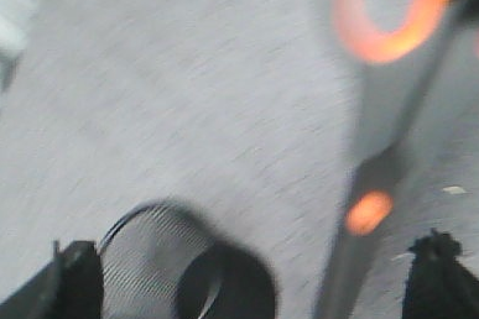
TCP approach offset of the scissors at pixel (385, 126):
3.4 inches.
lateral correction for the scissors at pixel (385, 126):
Right.
